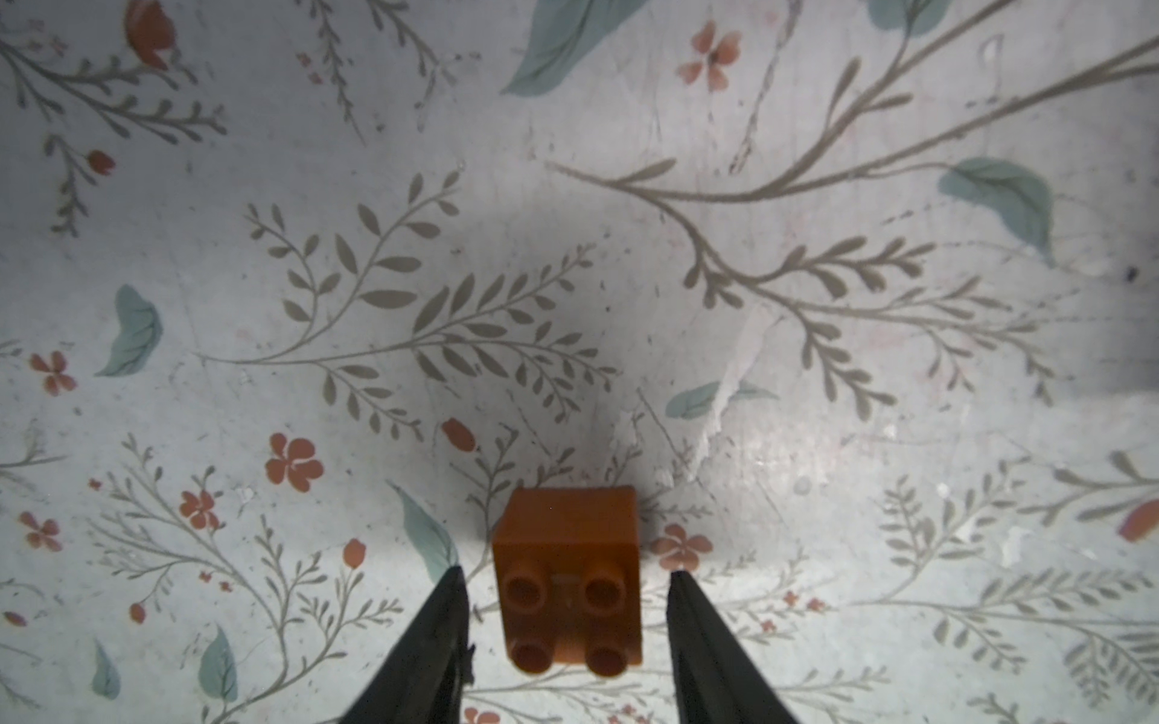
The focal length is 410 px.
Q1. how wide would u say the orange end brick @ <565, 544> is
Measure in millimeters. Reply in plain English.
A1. The span of the orange end brick @ <565, 544> from edge to edge is 29 mm.

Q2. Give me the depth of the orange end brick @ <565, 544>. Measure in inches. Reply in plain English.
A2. In this image, the depth of the orange end brick @ <565, 544> is roughly 3.3 in.

